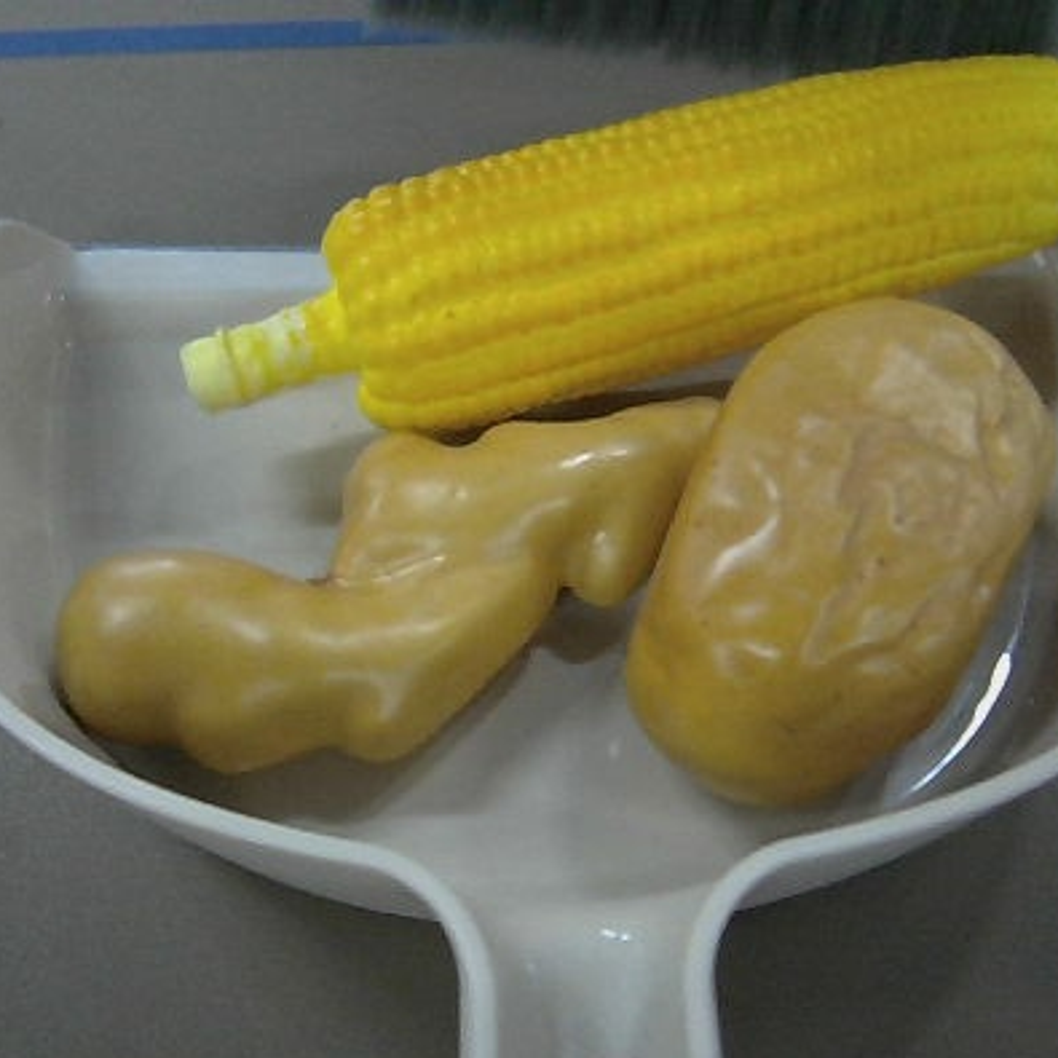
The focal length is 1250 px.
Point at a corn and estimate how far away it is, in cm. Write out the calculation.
Pixel: (595, 261)
Edge pixels: (666, 110), (732, 353)
Apparent span = √((732 − 666)² + (353 − 110)²) = 252 px
Real span ≈ 4.6 cm
Depth = focal length × real span ÷ apparent span = 1250 × 4.6 ÷ 252 = 22.8 cm
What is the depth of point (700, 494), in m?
0.20
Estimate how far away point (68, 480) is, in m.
0.26
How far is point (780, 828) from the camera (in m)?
0.22
